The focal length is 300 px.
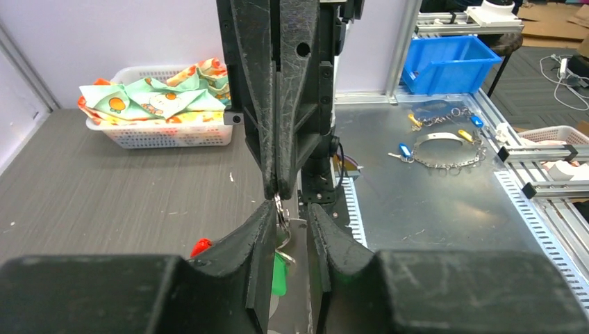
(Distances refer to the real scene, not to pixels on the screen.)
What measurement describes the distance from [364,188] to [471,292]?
65.6 cm

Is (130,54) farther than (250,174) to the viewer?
Yes

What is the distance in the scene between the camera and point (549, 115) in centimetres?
221.6

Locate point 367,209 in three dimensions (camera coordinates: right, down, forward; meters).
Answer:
(0.154, 0.085, 0.636)

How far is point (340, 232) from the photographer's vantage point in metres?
0.100

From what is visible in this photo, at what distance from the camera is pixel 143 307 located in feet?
0.102

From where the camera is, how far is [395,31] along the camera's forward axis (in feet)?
2.571

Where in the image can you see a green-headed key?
(280, 275)

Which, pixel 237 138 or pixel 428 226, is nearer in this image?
pixel 428 226

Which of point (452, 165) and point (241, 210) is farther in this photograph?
point (452, 165)

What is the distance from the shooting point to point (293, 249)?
57.7cm

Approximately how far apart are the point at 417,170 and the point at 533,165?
28.9cm

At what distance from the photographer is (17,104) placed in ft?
2.608

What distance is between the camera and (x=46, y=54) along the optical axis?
0.788m

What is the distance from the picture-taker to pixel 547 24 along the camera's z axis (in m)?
3.293

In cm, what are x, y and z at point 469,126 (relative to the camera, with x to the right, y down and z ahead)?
(47.5, -11.4, 80.9)

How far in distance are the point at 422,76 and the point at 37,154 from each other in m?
1.052

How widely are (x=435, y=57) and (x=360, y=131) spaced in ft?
1.376
